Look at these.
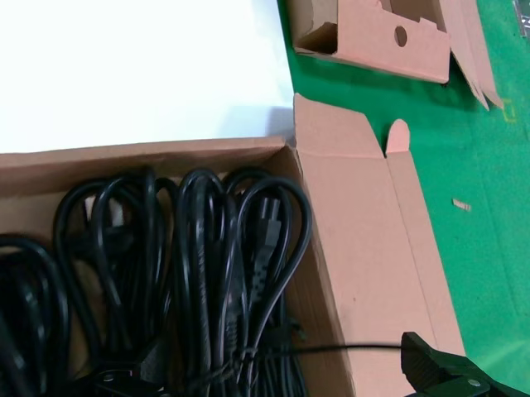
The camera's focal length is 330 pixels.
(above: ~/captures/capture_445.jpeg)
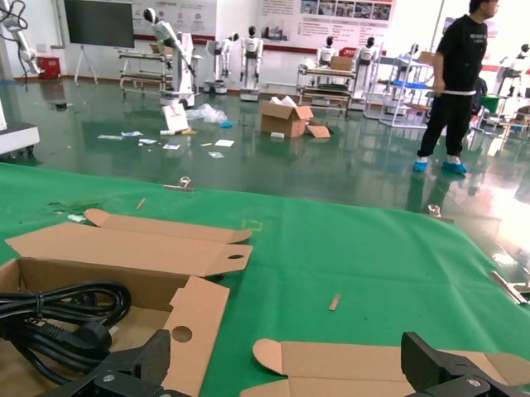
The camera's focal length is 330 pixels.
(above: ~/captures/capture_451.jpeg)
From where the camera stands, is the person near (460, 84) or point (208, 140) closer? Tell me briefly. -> That would be the person near (460, 84).
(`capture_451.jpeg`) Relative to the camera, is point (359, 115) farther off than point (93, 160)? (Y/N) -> Y.
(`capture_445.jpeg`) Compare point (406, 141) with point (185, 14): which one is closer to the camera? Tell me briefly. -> I'd say point (185, 14).
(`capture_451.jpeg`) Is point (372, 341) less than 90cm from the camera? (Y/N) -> Y.
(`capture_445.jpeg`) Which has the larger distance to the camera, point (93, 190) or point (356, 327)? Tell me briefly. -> Point (356, 327) is the farther one.
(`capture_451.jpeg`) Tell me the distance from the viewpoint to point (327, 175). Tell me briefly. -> It's 324.1cm away.
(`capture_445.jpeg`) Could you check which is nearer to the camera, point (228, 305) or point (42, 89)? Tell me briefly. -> I'd say point (228, 305).
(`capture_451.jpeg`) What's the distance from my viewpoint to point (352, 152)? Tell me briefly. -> Depth: 397.6cm.
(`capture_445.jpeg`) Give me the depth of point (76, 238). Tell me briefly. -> 17.7cm, roughly.
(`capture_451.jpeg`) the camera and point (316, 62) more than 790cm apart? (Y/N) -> N.
